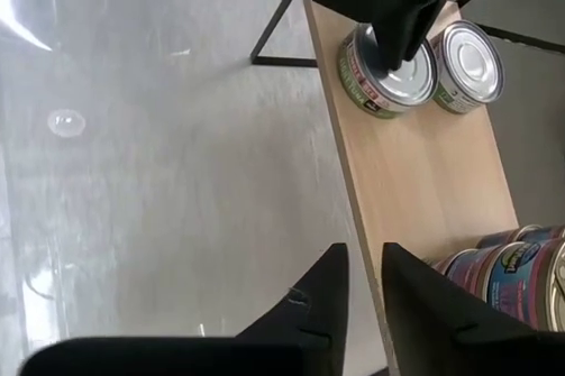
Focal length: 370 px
Query: If you swept your gaze across the photo from one side edge to the other, which edge, left or right, should you start from to reach the lid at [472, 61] as early as possible?
Result: right
Query: If you ran np.flipud on the photo, which side would the lid appear on, right or left?
Result: right
